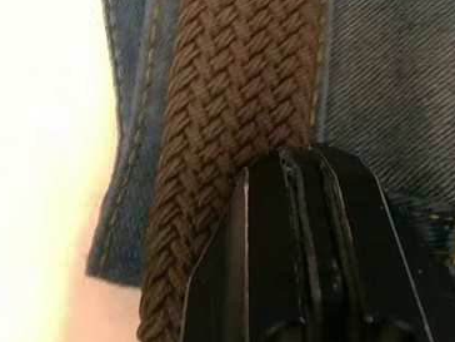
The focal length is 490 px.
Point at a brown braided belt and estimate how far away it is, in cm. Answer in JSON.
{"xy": [241, 85], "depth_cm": 9.4}
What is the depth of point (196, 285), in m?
0.063
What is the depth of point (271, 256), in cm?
6.0
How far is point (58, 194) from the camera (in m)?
0.115
